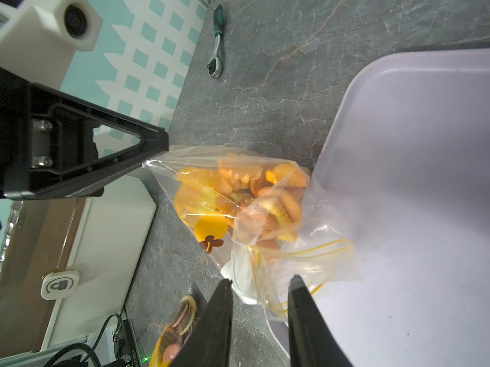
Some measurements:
The along-axis distance from the fingertips to the lilac tray at column 437, row 166 works out to 8.0 centimetres.
Measured in the wrist cam image, the lilac tray at column 437, row 166's vertical distance from the end effector's aim line is 2.6 centimetres up.
For alignment with the lilac tray at column 437, row 166, the direction of travel is right.
